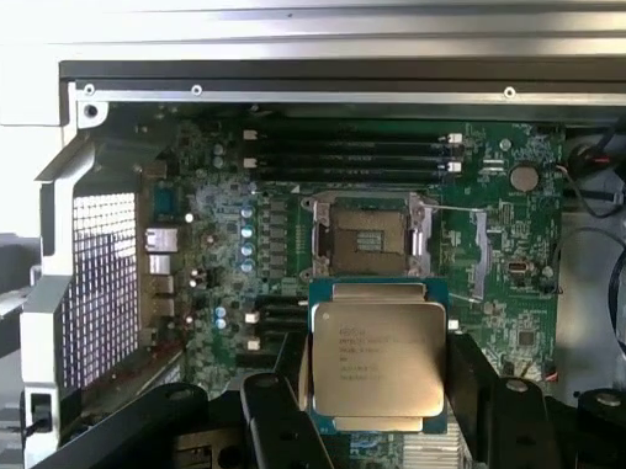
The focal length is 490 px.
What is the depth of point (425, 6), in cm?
20.7
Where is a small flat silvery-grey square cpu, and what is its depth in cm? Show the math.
Pixel: (377, 362)
Opposite edges: (378, 283), (378, 430)
Size in the image = 430 - 283 = 147 px
Real size ≈ 4.1 cm
Depth = focal length · real size / size in the image = 490 · 4.1 / 147 = 13.7 cm
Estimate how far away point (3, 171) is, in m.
0.404
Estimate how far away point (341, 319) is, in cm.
13.6
